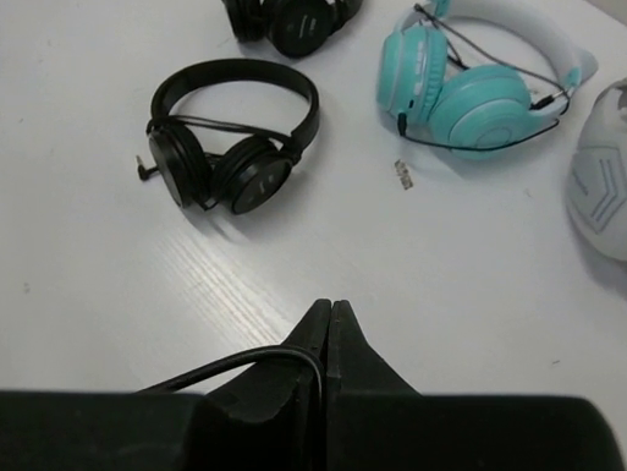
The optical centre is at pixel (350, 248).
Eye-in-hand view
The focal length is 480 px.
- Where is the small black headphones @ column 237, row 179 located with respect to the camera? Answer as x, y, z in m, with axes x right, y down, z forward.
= (-0.086, -0.053, 0.368)
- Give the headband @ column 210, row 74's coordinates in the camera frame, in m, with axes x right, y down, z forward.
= (-0.135, -0.169, 0.462)
